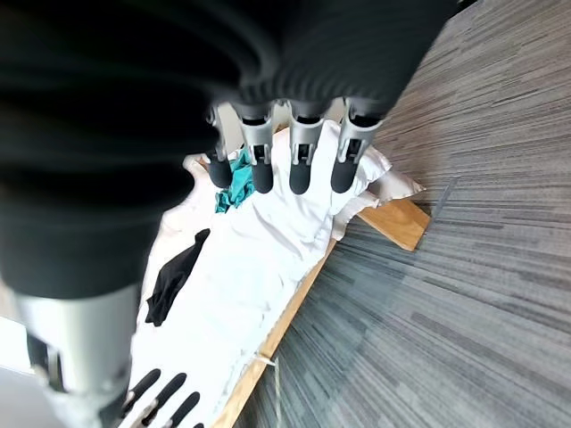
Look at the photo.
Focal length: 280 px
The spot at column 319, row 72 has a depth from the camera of 74 mm.
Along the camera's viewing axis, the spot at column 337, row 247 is 1279 mm out.
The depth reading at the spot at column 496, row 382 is 565 mm.
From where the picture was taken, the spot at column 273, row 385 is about 1145 mm away.
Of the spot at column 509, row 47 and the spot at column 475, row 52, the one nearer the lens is the spot at column 509, row 47.
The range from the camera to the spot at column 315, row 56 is 69 mm.
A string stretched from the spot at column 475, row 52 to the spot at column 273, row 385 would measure 1641 mm.
